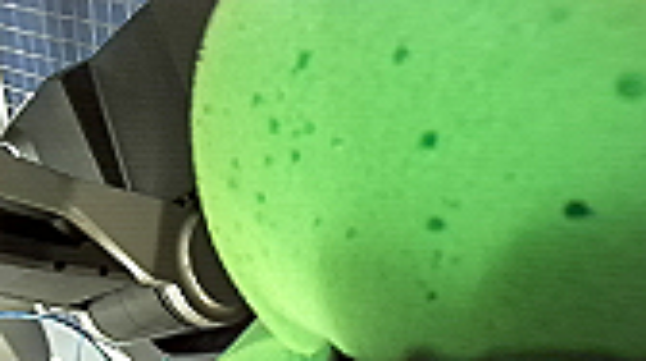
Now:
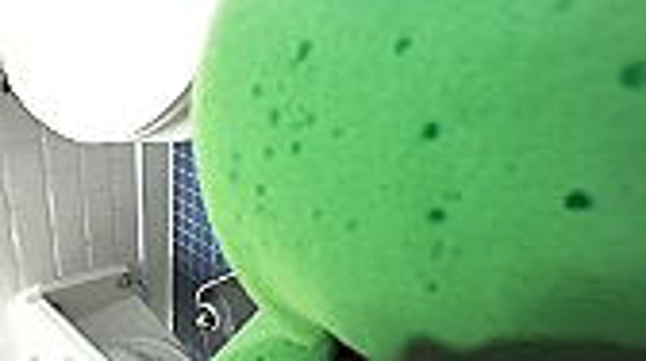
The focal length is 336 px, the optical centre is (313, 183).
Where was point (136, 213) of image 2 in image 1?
out of view
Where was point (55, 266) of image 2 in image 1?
out of view
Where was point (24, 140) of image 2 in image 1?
out of view
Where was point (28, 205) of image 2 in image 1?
out of view
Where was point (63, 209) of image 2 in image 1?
out of view
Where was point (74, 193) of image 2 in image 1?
out of view
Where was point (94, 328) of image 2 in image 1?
out of view
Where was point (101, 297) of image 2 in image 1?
out of view
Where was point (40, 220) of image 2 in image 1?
out of view
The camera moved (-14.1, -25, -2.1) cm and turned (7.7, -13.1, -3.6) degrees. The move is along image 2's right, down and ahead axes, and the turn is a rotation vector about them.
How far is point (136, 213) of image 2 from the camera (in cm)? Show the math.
In image 1: out of view, so can't triangulate
Estimated depth ~ 107.4 cm
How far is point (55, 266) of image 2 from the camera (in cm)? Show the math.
In image 1: out of view, so can't triangulate
Estimated depth ~ 91.7 cm
